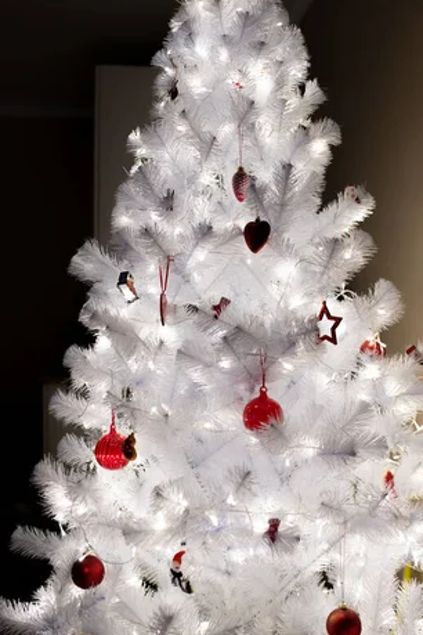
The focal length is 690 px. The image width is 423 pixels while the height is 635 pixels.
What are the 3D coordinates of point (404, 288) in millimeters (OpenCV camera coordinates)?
(572, -86, 2016)

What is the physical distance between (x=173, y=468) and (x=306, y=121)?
836 millimetres

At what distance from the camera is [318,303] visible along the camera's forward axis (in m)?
1.46

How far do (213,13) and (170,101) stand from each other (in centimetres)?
23

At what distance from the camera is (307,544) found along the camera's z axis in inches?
56.7

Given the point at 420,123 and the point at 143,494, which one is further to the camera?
the point at 420,123

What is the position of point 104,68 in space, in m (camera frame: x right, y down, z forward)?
(-0.54, -1.26, 3.43)

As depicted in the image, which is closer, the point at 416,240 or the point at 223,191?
the point at 223,191

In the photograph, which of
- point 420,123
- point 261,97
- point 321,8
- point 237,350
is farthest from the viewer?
point 321,8

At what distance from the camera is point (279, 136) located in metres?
1.52

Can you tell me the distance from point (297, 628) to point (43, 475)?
2.15 ft

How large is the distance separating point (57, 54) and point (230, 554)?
307 cm

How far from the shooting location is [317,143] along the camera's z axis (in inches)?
59.1

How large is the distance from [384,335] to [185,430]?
100 centimetres

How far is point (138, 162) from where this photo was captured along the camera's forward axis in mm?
1673

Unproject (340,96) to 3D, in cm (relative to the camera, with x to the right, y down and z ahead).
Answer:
(51, -87, 264)

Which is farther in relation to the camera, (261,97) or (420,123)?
(420,123)

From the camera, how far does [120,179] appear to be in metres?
3.40

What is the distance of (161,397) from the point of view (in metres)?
1.45

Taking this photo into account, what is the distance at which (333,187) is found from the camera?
2775mm

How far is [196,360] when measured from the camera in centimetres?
134

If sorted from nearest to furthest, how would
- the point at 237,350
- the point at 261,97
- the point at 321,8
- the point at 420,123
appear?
the point at 237,350 → the point at 261,97 → the point at 420,123 → the point at 321,8

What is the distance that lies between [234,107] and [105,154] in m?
2.06
